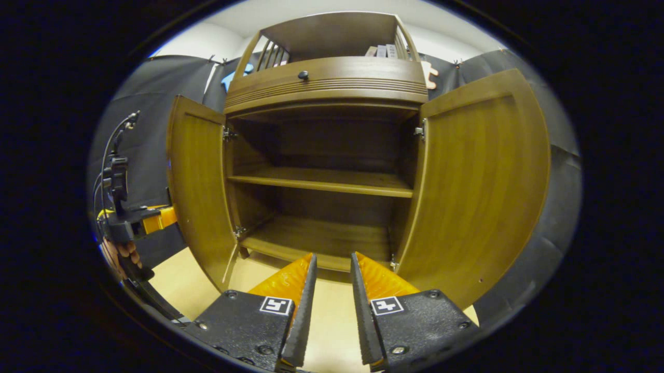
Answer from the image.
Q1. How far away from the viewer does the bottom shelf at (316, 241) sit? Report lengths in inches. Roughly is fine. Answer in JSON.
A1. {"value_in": 24}

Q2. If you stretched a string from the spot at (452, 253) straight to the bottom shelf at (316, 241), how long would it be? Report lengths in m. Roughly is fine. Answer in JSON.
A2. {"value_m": 0.49}

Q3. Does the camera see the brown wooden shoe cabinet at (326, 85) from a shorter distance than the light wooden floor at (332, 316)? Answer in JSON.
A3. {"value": true}

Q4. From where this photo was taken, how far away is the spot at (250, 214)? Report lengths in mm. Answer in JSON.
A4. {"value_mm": 596}

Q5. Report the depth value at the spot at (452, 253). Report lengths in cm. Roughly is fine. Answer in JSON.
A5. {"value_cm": 18}

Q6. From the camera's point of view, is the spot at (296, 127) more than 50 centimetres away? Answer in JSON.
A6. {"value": true}

